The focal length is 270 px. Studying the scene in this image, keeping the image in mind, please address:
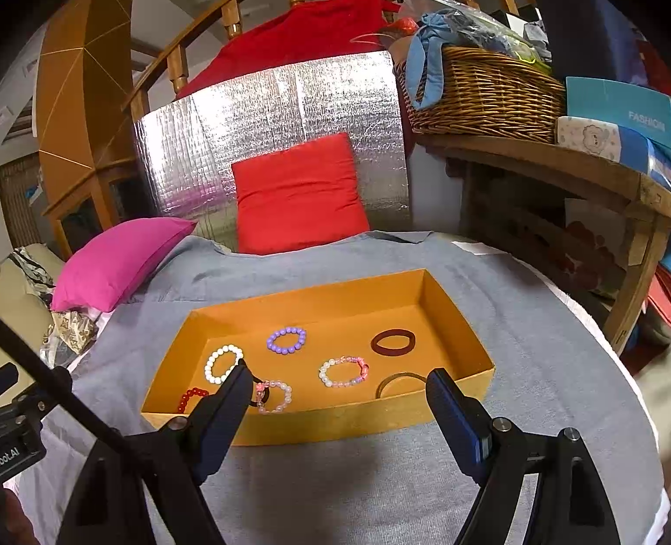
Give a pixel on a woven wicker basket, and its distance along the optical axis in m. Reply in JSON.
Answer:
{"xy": [485, 94], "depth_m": 0.415}

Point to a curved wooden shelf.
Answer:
(551, 164)

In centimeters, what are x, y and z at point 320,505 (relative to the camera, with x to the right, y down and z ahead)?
(-1.3, 19.9, 16.5)

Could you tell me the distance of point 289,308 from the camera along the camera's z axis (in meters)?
0.383

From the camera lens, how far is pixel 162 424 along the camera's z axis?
0.680 ft

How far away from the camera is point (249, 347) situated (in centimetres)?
36.6

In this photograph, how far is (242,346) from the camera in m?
0.371

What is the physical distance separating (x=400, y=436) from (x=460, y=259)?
37.3 centimetres

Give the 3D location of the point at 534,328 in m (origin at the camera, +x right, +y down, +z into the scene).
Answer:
(0.287, 0.073, 0.302)

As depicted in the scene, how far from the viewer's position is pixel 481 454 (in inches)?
2.20

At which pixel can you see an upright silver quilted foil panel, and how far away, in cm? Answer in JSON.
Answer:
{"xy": [289, 103], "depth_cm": 77.8}

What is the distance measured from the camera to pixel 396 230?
3.325 feet

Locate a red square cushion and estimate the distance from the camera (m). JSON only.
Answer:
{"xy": [298, 199], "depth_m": 0.785}

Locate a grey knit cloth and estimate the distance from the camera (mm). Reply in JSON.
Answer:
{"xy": [333, 477], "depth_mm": 190}

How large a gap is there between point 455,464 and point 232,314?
1.163ft

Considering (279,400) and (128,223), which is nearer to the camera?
(279,400)

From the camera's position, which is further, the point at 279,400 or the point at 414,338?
the point at 414,338

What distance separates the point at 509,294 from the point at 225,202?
0.954 metres

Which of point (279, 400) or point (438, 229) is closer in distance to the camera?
point (279, 400)

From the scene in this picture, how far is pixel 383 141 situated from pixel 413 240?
444mm

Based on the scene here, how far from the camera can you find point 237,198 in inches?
33.75

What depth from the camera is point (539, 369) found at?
242 mm
